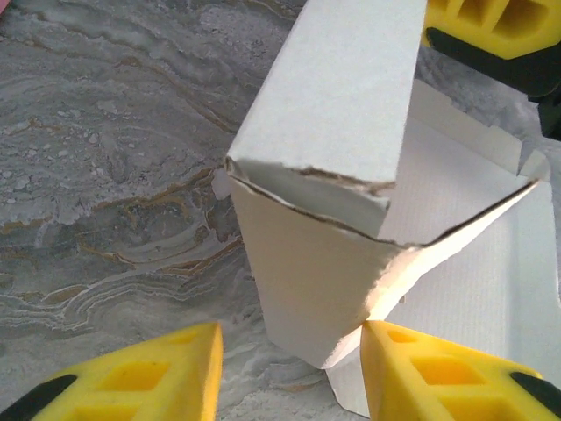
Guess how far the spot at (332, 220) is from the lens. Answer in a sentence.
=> The estimated depth of the spot at (332, 220) from the camera is 5.5 cm.
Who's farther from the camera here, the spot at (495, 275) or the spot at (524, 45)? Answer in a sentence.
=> Looking at the spot at (495, 275) and the spot at (524, 45), the one further back is the spot at (495, 275).
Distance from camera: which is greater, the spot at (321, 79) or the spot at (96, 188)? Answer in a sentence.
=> Of the spot at (321, 79) and the spot at (96, 188), the more remote from the camera is the spot at (96, 188).
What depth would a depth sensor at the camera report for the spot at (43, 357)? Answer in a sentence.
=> The depth of the spot at (43, 357) is 13.9 cm.
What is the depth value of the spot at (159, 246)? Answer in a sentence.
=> The spot at (159, 246) has a depth from the camera of 16.9 cm.
